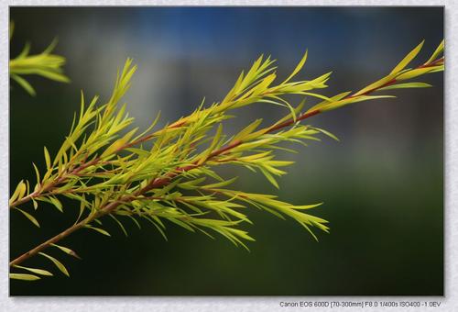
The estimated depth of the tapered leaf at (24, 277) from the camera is 512 millimeters.
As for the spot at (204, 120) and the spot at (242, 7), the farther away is the spot at (242, 7).
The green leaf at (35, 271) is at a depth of 465 millimeters.
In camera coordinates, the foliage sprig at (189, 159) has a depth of 426 millimeters.
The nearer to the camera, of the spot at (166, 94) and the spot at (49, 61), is the spot at (49, 61).
